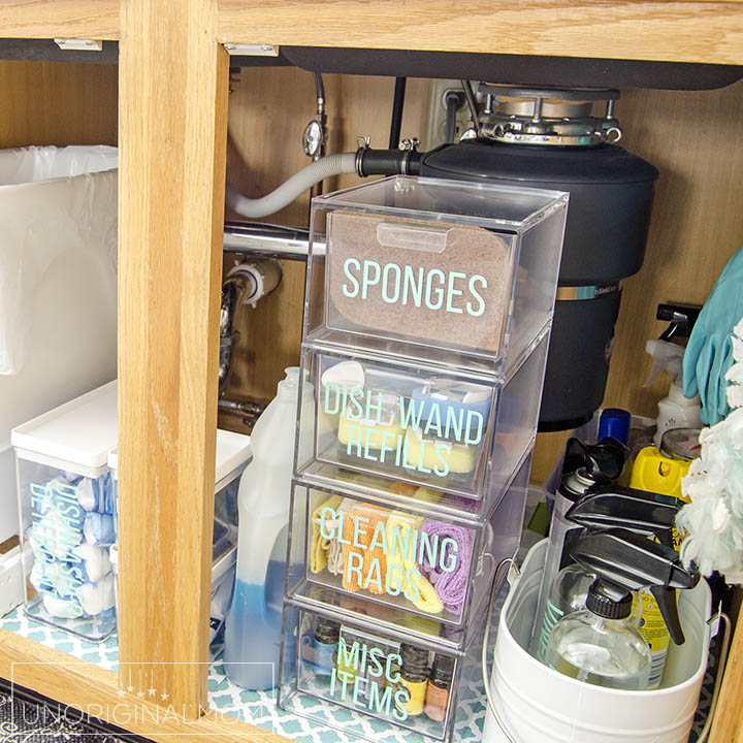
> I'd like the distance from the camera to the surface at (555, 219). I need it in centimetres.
106.1 cm
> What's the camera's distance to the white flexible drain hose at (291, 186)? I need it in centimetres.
132.9 cm
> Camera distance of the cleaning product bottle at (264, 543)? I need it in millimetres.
1138 mm
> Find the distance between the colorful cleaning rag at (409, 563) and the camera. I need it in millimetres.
1056 mm
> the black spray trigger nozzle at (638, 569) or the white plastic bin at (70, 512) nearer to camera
the black spray trigger nozzle
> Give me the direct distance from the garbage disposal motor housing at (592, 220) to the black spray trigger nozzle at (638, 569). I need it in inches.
11.0 in
